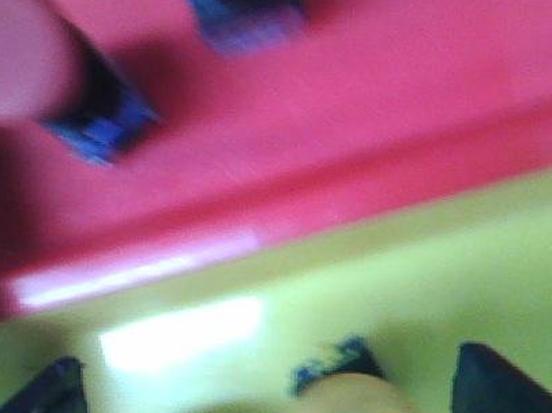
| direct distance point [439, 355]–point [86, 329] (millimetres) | 130 |
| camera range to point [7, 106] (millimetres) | 177 |
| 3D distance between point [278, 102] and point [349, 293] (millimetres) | 75 |
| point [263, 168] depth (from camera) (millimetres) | 248 |
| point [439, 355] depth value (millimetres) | 239 |
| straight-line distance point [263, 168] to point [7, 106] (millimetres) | 98 |
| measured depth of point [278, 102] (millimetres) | 249 |
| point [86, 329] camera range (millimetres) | 251 |
